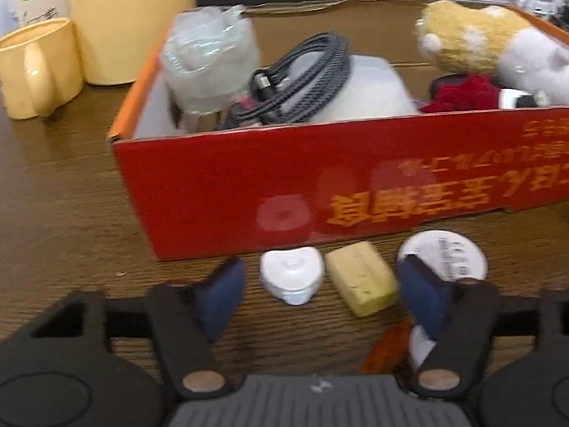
If a crop mistakenly cut the plush toy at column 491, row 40 out of the photo, which half was removed, right or left?
a) left
b) right
Answer: b)
If this shot were displayed unmirrored, unlike a selfie preview, is the eraser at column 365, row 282 on the right or left of the plush toy?
a) right
b) left
Answer: b)
To centre the mug in view, should the wrist camera pan right or left?
a) right
b) left
Answer: b)
To nest the eraser onto the mug, which horizontal direction must the eraser move as the camera sees it: left or right?
a) left
b) right
Answer: a)
Would placing the eraser require less free space than placing the plush toy?
a) no
b) yes
Answer: b)
If a camera's view just spans the eraser, would the plush toy at that same distance fit inside it too?
a) no
b) yes
Answer: a)
